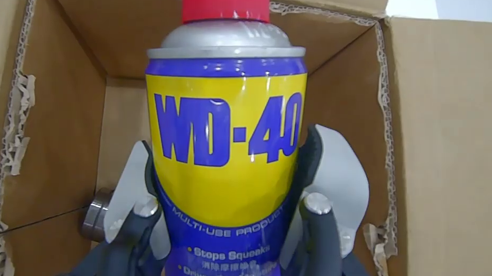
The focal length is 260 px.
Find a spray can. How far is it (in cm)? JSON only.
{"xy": [227, 78], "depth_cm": 7.7}
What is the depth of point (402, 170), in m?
0.15
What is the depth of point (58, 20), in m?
0.17
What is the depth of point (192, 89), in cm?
8.0
